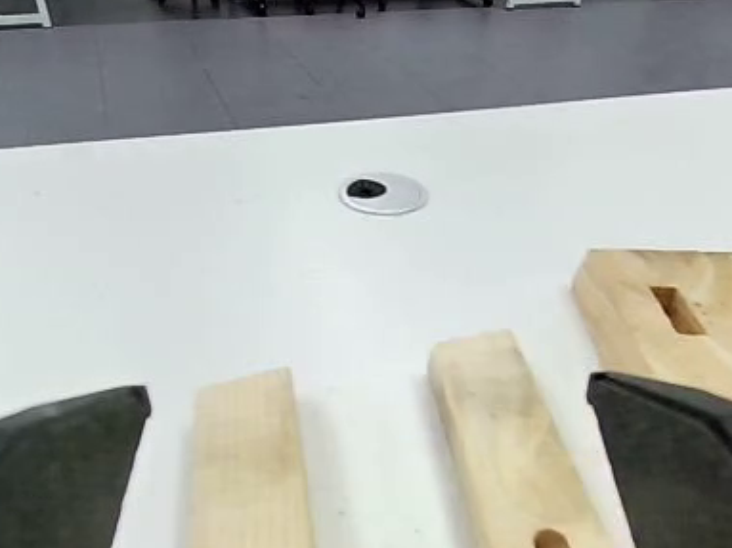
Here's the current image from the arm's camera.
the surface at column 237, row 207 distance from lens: 15.8 in
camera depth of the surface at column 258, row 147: 18.7 in
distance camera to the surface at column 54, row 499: 2.6 in
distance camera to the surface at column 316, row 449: 9.0 in
